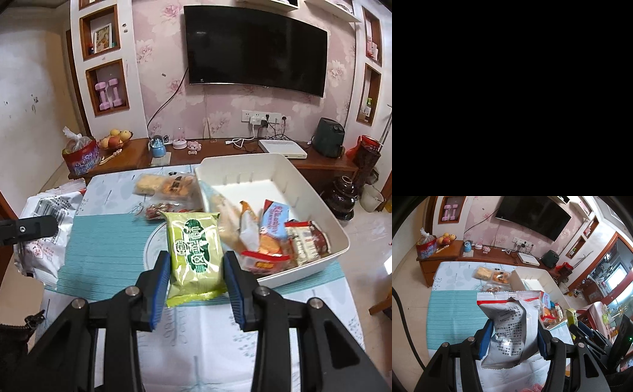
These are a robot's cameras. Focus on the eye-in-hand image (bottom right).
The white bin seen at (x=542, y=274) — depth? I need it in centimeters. 54 centimetres
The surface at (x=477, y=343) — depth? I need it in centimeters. 7 centimetres
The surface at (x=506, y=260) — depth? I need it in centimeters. 112 centimetres
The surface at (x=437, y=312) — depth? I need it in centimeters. 25 centimetres
